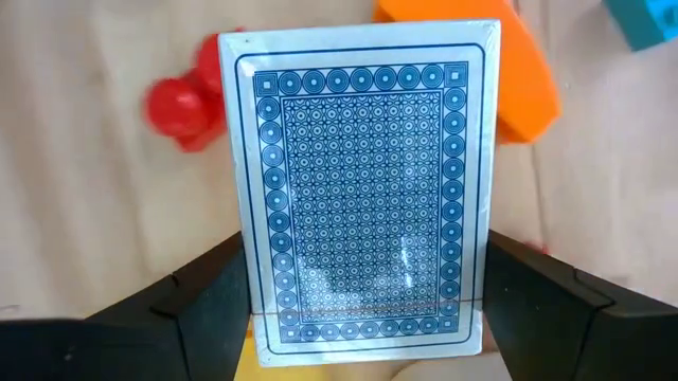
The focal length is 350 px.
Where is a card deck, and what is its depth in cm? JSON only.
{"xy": [364, 191], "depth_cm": 8.7}
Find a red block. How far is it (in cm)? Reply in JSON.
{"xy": [181, 106], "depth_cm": 15.3}
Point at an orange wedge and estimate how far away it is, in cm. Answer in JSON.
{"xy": [525, 86], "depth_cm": 14.8}
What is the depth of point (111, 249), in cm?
20.3
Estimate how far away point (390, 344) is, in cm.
9.9
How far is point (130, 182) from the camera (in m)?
0.197
